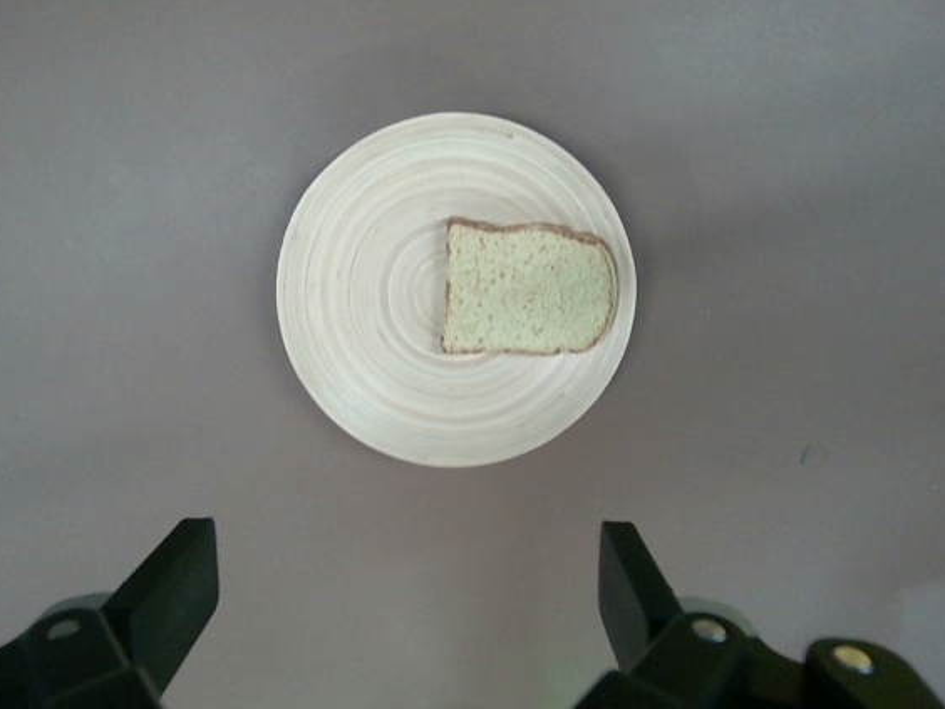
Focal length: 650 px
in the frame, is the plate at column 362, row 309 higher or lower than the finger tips higher
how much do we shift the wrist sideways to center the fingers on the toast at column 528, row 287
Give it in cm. 7.7 cm right
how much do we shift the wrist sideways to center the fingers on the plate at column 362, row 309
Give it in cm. 6.7 cm left
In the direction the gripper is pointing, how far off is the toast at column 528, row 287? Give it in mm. 393 mm
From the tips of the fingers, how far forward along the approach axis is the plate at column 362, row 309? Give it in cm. 41.3 cm
